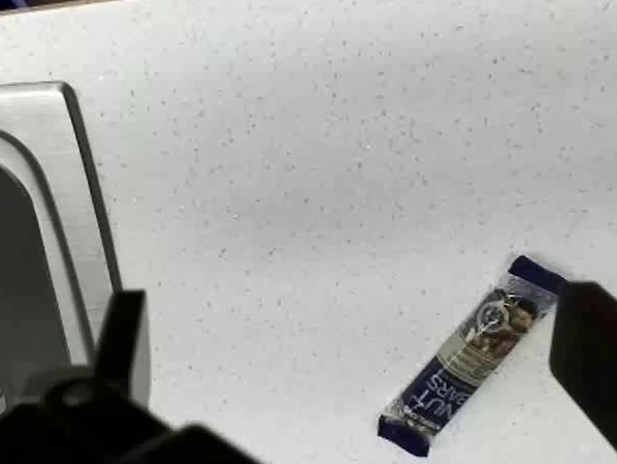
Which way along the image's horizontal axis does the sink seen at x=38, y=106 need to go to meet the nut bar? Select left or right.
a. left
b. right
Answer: b.
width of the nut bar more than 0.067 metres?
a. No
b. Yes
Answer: a.
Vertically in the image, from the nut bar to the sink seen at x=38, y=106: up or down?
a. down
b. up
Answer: b.
